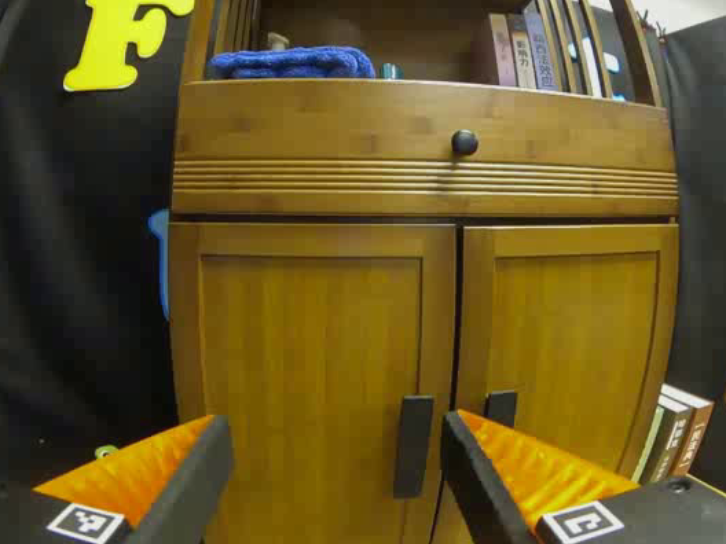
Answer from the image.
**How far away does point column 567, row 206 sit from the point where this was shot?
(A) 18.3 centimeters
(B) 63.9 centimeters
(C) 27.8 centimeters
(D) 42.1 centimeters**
(D) 42.1 centimeters

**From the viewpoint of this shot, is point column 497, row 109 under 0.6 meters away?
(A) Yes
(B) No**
(A) Yes

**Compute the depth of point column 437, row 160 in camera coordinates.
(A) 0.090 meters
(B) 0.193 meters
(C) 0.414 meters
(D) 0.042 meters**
(C) 0.414 meters

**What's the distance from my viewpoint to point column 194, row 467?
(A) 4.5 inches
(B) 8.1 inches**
(A) 4.5 inches

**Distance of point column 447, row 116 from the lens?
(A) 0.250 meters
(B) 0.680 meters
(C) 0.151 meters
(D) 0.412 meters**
(D) 0.412 meters

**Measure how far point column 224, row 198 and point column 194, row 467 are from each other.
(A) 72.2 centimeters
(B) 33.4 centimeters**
(B) 33.4 centimeters

